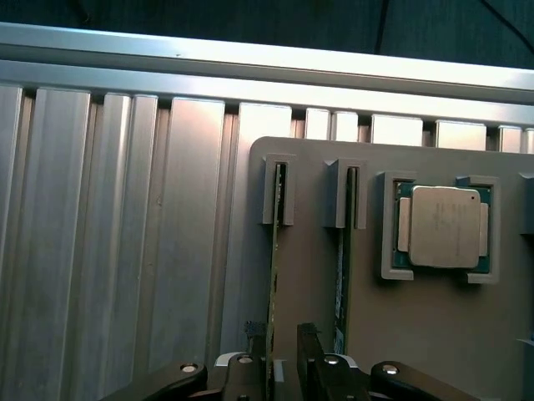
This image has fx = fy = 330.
Question: How much is the width of the square silver processor at column 445, row 212 in inches?
Answer: It's about 1.5 inches across.

